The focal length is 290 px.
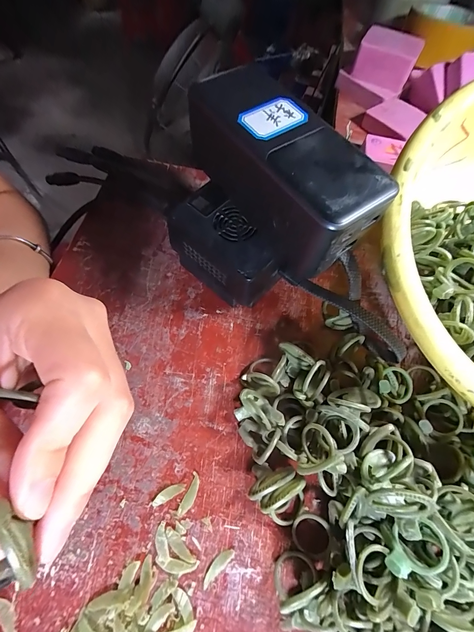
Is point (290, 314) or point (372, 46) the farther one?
point (372, 46)

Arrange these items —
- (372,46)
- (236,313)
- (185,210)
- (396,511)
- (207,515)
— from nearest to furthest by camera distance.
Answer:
(396,511)
(207,515)
(185,210)
(236,313)
(372,46)

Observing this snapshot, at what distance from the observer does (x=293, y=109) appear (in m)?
0.165

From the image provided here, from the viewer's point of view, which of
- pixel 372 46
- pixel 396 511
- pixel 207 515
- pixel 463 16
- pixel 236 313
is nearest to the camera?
pixel 396 511

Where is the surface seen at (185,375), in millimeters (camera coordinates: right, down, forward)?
(-35, 41, 202)

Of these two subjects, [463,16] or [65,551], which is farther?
[463,16]

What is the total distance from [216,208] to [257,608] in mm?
232

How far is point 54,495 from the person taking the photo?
94 millimetres

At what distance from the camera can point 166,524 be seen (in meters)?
0.167

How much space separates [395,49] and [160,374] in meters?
0.451

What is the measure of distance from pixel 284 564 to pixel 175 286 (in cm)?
18.9

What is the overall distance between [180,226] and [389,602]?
22.6cm

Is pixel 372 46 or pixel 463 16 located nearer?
pixel 372 46

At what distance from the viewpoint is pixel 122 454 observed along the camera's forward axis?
0.180 metres

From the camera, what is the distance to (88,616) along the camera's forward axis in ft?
0.486

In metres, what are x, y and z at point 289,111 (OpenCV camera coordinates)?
(0.030, -0.115, 0.166)

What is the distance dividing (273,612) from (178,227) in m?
0.226

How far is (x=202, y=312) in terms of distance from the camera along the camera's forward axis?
22.2 centimetres

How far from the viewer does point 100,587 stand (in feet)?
0.506

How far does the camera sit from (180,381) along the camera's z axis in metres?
0.201

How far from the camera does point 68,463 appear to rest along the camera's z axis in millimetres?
97

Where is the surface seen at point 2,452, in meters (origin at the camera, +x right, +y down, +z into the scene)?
(-0.076, 0.044, 0.096)

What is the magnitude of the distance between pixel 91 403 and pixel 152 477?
106 mm
